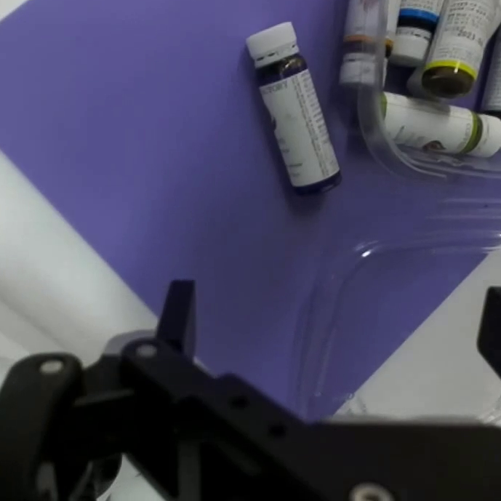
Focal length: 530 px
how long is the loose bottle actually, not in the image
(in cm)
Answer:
7.6 centimeters
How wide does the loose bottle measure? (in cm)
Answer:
2.3 centimeters
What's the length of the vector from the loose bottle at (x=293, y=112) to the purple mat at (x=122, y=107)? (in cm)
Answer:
7.6 centimeters
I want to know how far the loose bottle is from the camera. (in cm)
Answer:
23.9 centimeters
